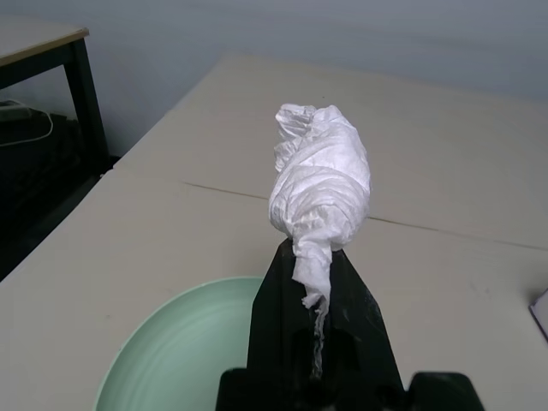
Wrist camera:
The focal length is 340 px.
Measured point to point, the crumpled white tissue located at (320, 180) and pixel (470, 29) are 131.8 cm apart.
The distance from the camera to the crumpled white tissue located at (320, 180) comes out to 11.1 cm.
Measured from the camera, pixel (318, 211) is 10.1 cm away.
The extra depth of pixel (48, 180) over pixel (539, 127) is 58.7 cm.
The depth of pixel (470, 29) is 110.2 cm.
